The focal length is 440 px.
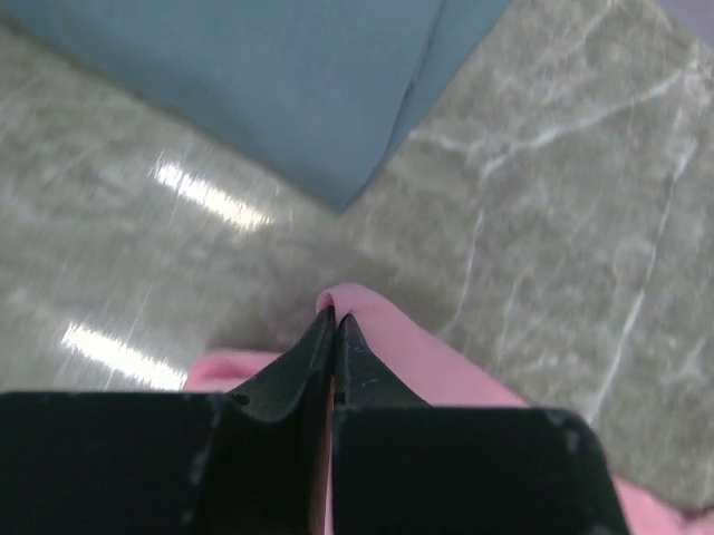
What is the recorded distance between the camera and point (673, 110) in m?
0.290

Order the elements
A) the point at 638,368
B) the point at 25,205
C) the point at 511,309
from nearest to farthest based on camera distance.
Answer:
the point at 25,205 → the point at 511,309 → the point at 638,368

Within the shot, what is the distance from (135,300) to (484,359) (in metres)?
0.206

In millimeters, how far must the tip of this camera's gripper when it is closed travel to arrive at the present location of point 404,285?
116

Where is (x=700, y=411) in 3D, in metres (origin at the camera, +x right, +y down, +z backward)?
(0.248, 0.102, -0.310)

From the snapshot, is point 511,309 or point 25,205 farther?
point 511,309

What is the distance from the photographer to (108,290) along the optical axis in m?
0.227

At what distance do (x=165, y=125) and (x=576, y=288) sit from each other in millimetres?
265

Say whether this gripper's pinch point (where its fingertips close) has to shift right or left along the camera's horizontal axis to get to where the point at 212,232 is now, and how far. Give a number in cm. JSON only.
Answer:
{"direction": "left", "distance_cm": 7.1}

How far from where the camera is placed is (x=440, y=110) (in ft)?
0.845

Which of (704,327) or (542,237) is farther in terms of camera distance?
(704,327)

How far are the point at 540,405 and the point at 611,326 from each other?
73 millimetres

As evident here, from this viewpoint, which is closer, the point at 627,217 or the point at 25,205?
the point at 25,205

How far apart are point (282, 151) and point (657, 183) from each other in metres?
0.252

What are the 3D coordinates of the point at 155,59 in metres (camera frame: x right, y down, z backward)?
(-0.085, -0.090, -0.184)

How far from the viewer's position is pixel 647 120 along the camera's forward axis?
0.941 feet

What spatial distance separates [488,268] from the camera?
0.886 feet

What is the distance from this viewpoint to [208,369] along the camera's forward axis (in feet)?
0.767

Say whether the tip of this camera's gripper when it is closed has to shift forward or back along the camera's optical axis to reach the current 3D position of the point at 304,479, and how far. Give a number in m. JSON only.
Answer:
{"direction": "back", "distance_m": 0.086}

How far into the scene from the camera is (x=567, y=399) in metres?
0.287

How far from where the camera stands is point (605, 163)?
0.282m

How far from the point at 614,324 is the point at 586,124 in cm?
13.4

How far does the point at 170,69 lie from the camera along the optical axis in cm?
18.6

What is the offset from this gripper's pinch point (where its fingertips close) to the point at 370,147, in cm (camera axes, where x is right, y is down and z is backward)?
(1.4, -7.9, -6.7)

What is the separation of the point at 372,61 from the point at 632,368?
0.859ft

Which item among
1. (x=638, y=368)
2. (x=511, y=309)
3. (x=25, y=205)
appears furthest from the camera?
(x=638, y=368)

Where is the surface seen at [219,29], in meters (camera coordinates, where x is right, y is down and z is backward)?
(-0.058, -0.104, -0.186)
